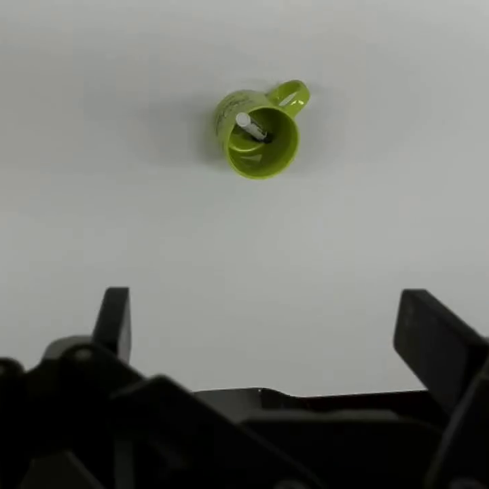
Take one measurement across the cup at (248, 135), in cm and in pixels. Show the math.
Physical size: about 9.0 cm
Endpoints: (218, 141), (296, 126)
Size in the image = sqrt((296 - 218)^2 + (141 - 126)^2) = 79 px
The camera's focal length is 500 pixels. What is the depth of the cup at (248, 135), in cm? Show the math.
Depth = focal length * physical size / size in the image = 500 * 9.0 / 79 = 57.0 cm
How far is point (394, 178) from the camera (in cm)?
70.6
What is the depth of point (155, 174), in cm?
67.0
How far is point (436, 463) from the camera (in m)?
0.075
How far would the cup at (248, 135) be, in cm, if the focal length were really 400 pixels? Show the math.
Depth = focal length * physical size / size in the image = 400 * 9.0 / 79 = 45.6 cm
